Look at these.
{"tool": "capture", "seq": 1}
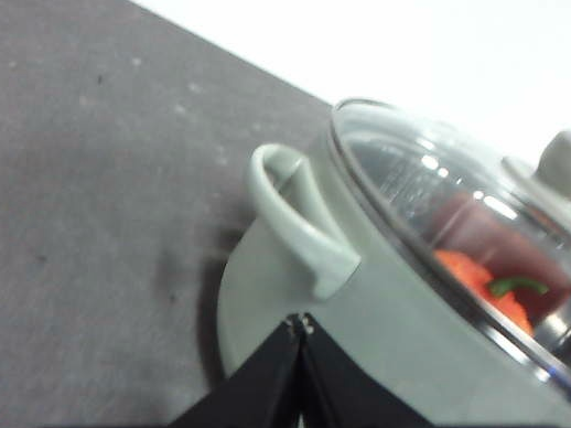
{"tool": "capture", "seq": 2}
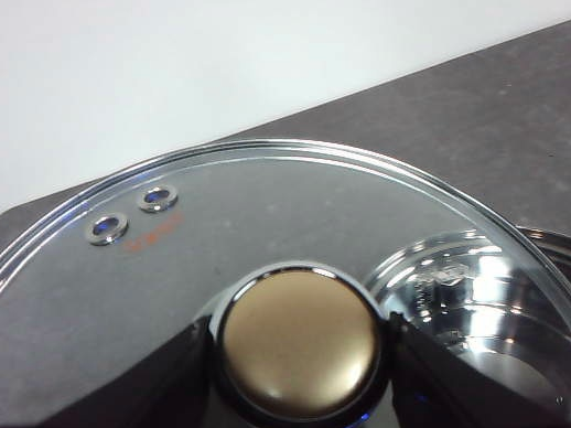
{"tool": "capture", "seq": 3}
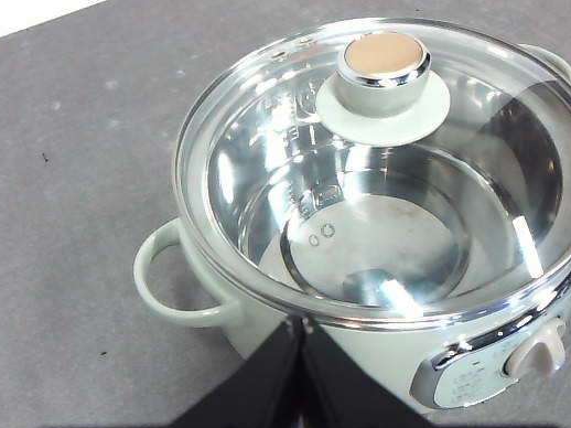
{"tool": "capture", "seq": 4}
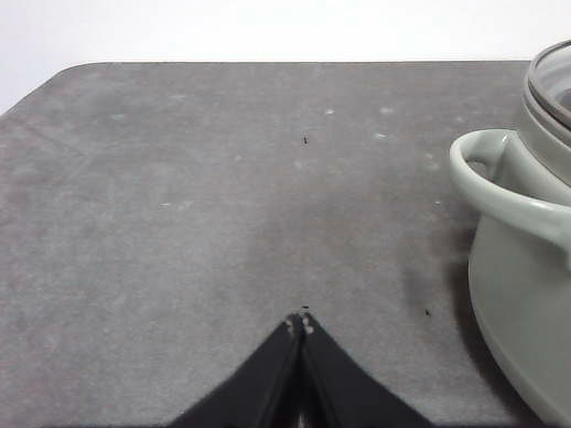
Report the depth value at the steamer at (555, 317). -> 0.190 metres
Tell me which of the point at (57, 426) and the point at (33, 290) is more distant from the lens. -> The point at (33, 290)
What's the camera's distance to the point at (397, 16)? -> 0.708 metres
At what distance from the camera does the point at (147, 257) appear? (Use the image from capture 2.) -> 0.212 metres
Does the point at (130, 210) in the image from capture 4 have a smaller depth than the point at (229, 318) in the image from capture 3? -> Nope
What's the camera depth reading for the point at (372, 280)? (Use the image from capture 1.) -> 0.186 metres
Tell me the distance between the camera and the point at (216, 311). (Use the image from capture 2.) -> 0.120 metres
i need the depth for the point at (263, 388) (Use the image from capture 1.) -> 0.090 metres
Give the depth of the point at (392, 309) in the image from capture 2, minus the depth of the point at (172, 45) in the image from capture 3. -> -0.421 metres
